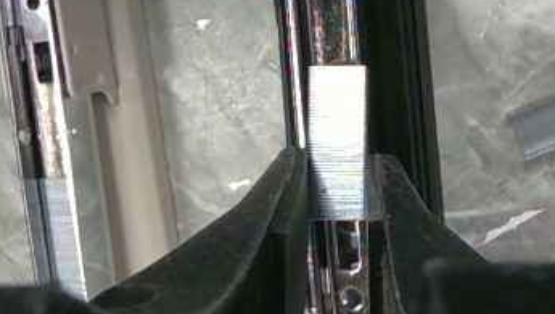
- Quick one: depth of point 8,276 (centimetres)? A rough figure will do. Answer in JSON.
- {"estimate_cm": 24}
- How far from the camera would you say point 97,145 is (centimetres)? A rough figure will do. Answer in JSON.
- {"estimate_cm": 20}
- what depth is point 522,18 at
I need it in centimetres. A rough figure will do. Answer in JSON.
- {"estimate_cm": 17}
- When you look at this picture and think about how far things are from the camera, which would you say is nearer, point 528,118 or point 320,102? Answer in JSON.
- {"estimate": "point 320,102"}
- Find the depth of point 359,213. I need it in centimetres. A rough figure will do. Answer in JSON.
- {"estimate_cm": 15}
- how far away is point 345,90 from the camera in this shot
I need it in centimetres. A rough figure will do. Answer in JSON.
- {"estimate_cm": 15}
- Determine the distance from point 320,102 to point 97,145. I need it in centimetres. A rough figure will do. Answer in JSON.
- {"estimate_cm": 8}
